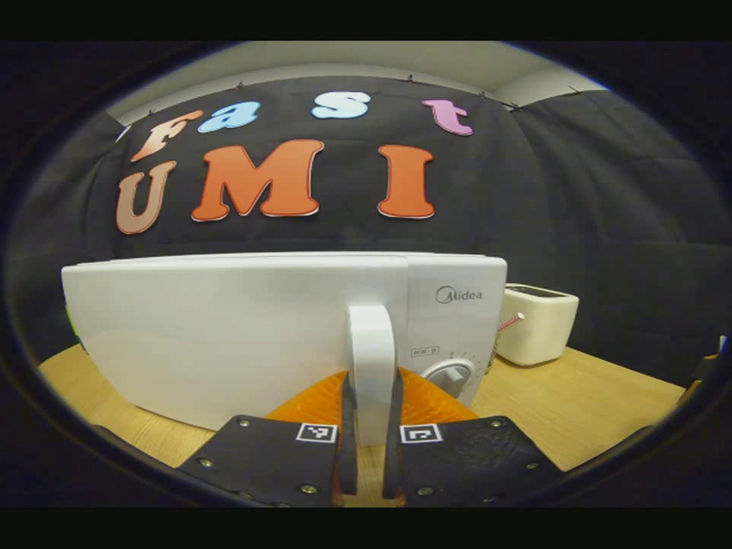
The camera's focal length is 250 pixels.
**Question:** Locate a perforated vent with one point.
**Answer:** I'd need a view that shows the perforated vent, and this one doesn't.

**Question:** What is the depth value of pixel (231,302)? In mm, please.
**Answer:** 129 millimeters

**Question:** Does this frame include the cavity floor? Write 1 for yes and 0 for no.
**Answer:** 0

